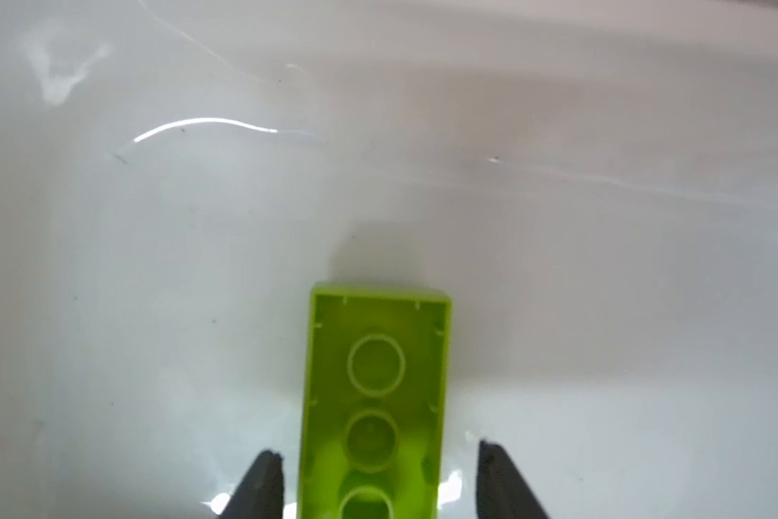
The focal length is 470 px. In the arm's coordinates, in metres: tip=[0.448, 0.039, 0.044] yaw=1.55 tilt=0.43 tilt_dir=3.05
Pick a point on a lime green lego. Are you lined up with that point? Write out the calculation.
Lime green lego: pixel (373, 371)
Where the gripper would land: (382, 458)
Offset right in the image ≈ -0.001 m
Offset up in the image ≈ 0.017 m
Image right, in the arm's axes = (cos(yaw), sin(yaw)) = (cos(1.55), sin(1.55)) = (0.021, 1.000)
Image up, in the arm's axes = (-sin(yaw), cos(yaw)) = (-1.000, 0.021)
Move = offset right · image right + offset up · image up = -0.001 · (0.021, 1.000) + 0.017 · (-1.000, 0.021) = (-0.017, -0.001) m
Goal = tip + move = (0.448, 0.039) + (-0.017, -0.001) = (0.431, 0.038) m
Length of the move = √((-0.017)² + (-0.001)²) = 0.017 m
Lined up (within 0.02 m)? 0.017 < 0.02, so yes
